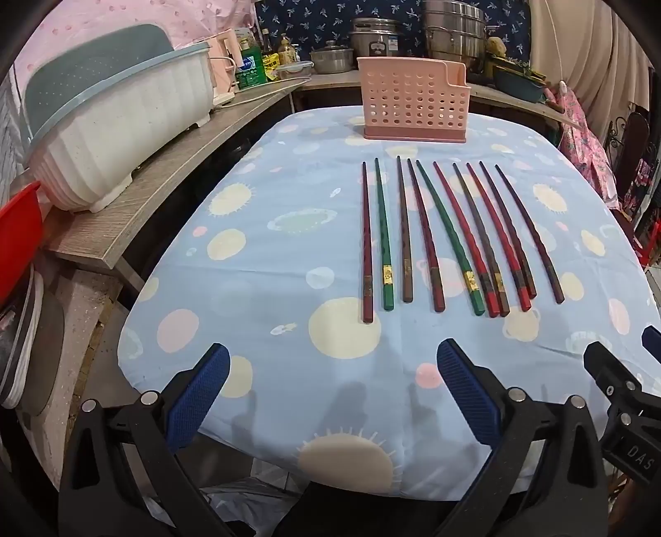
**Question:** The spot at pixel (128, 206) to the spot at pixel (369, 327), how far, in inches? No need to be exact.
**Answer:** roughly 13 inches

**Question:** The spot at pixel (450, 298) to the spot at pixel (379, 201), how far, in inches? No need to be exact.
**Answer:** roughly 5 inches

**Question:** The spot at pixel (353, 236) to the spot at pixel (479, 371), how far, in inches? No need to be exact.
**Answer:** roughly 7 inches

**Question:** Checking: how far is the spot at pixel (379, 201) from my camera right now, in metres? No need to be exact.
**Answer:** roughly 0.27 metres

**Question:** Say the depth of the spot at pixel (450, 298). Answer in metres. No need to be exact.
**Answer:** roughly 0.19 metres

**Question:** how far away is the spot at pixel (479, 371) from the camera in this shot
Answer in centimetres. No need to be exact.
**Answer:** roughly 8 centimetres

